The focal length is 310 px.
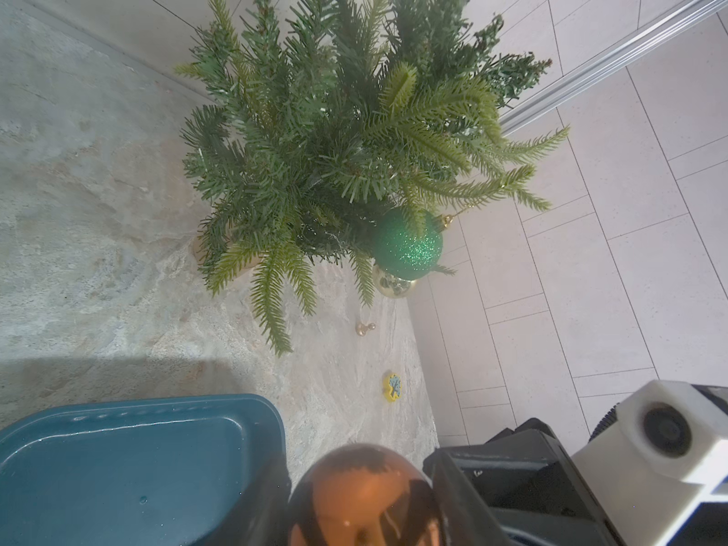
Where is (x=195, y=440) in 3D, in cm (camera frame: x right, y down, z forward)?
(-18.7, 17.4, 33.0)

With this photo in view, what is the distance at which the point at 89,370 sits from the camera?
282 mm

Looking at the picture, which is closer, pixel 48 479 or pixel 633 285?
pixel 48 479

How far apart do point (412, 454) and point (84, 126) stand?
28.06 inches

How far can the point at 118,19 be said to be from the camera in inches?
15.44

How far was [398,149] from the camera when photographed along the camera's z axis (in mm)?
253

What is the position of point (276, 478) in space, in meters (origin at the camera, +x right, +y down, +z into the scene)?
(-0.023, 0.051, 0.078)

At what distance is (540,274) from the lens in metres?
0.680

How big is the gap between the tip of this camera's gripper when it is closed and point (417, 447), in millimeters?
638

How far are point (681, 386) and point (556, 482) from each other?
79mm

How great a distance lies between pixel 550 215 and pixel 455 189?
0.573 metres

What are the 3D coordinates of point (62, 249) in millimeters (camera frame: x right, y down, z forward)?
(-294, -22, 294)

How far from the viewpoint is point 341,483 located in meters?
0.070

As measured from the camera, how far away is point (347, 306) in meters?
0.603

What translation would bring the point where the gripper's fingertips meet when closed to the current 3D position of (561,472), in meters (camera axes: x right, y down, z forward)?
(0.107, 0.045, 0.067)

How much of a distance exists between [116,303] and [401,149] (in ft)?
1.050

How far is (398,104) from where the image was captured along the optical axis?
19.4cm

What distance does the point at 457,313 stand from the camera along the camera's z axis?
782 millimetres

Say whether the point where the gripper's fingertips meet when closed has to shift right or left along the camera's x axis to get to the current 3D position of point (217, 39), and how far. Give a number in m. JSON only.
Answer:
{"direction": "left", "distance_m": 0.100}

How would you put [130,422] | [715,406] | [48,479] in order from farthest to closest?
[130,422] → [48,479] → [715,406]

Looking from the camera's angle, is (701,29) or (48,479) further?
(701,29)

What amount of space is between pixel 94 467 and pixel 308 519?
321 mm

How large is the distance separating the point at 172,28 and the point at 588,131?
75.5cm

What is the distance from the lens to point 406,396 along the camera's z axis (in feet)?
2.188

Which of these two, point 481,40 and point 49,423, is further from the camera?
point 49,423

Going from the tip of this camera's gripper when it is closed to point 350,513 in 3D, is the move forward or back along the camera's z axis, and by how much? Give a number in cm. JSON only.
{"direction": "back", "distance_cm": 2.7}

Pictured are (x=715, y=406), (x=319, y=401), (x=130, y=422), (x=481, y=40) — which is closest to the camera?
(x=715, y=406)
